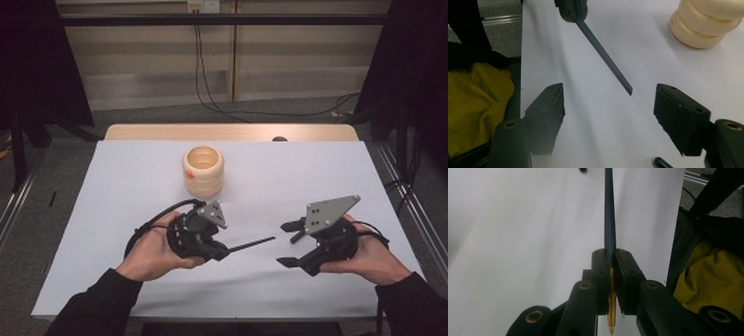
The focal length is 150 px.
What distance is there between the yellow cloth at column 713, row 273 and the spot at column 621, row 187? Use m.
They're about 0.211m apart.
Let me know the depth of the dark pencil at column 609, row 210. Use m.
That's 0.096m.
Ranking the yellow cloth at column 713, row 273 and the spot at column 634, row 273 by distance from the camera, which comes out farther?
the yellow cloth at column 713, row 273
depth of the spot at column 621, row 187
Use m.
About 0.244m from the camera.
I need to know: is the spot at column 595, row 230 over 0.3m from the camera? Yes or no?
no
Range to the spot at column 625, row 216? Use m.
I'd say 0.229m.
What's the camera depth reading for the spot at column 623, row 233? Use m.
Depth: 0.221m.
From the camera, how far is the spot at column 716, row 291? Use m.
I'd say 0.241m.
